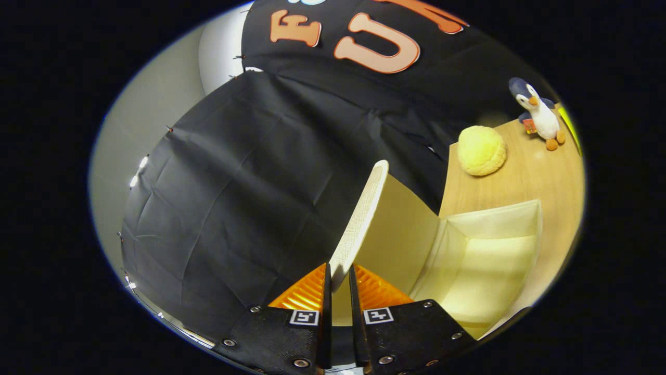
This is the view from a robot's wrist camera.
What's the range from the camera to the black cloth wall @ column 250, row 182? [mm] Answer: Estimated at 614 millimeters.
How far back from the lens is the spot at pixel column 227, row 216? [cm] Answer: The depth is 56.7 centimeters.
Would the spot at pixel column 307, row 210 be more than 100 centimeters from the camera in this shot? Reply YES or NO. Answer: NO
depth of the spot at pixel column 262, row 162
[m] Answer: I'd say 0.648 meters.
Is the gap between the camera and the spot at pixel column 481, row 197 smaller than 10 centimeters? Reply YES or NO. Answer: NO
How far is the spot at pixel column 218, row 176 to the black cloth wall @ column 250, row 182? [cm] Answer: That's roughly 15.6 centimeters.
